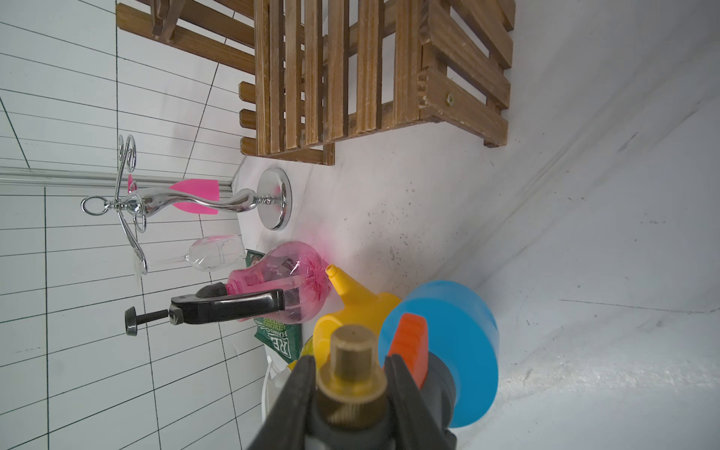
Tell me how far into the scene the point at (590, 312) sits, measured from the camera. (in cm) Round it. 23 cm.
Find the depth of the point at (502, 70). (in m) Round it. 0.27 m.
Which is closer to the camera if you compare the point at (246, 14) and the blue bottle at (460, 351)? The blue bottle at (460, 351).
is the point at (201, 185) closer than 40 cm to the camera No.
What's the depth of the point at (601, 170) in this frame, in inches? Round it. 9 in.
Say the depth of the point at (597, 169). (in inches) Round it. 9 in.
